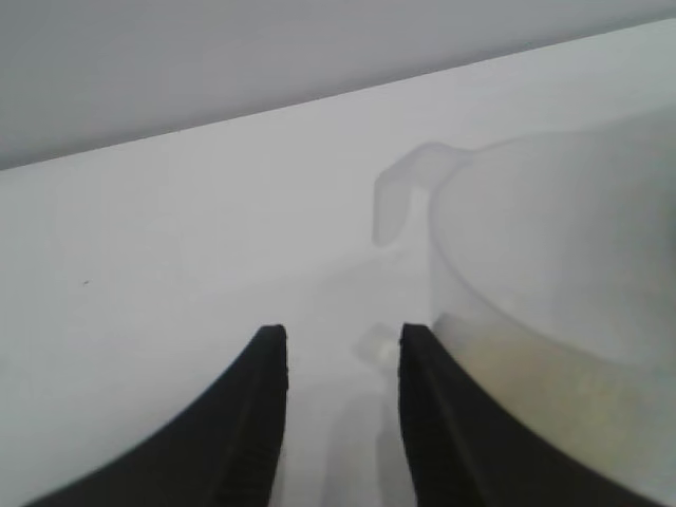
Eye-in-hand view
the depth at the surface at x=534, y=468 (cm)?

I'd say 7.0 cm.

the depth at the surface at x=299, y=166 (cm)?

I'd say 28.0 cm.

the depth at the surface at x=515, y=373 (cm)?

I'd say 17.5 cm.

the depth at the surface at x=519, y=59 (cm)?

I'd say 37.4 cm.

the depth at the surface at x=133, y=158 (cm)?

I'd say 29.4 cm.

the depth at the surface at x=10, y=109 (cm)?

I'd say 29.4 cm.

